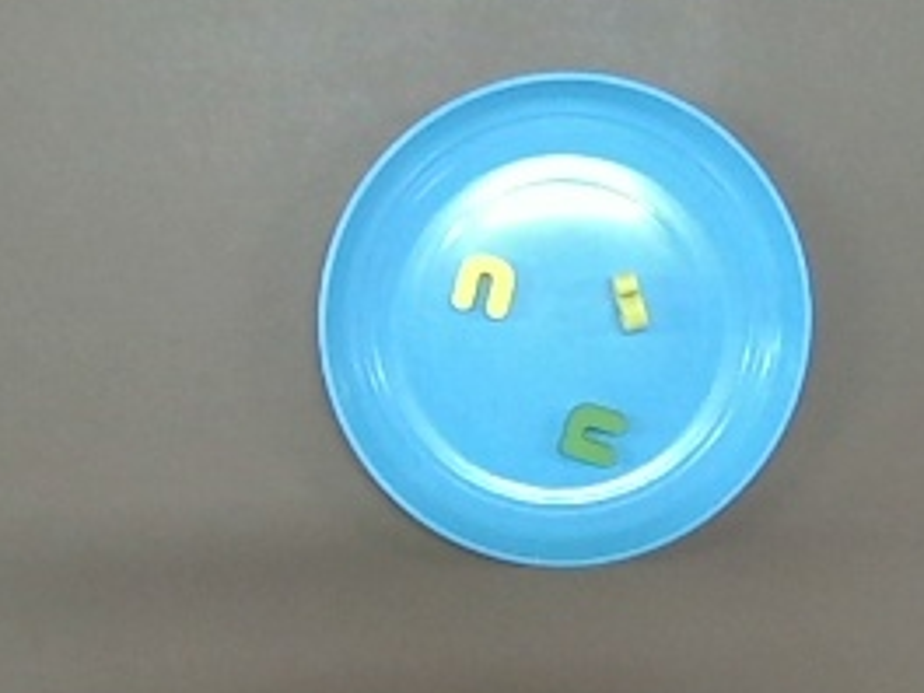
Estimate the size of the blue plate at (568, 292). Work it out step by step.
Real size ≈ 19.8 cm
Edge pixels: (565, 75), (565, 565)
Size in pixels = 565 - 75 = 490 px
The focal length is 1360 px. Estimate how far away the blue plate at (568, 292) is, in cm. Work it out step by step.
Distance = focal length * real size / size in pixels = 1360 * 19.8 / 490 = 55.0 cm
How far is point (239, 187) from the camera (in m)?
0.555
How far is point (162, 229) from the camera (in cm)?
55.7
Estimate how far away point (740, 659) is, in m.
0.592
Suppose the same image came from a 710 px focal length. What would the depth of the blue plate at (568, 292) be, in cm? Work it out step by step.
Distance = focal length * real size / size in pixels = 710 * 19.8 / 490 = 28.7 cm
